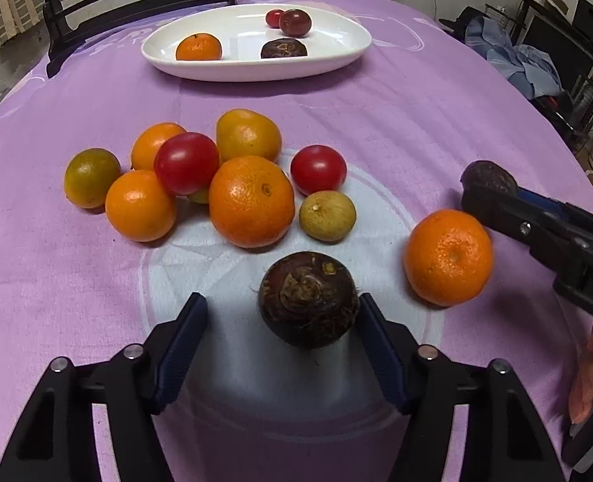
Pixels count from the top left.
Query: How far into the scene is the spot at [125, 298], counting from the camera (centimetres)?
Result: 11.6cm
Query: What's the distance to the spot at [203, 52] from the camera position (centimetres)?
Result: 18.9cm
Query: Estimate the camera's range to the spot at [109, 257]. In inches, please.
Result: 4.9in
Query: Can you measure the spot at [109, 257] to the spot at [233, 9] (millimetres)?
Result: 376mm
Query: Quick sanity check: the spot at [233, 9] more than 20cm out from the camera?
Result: Yes
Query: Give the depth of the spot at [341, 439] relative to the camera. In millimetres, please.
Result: 93mm
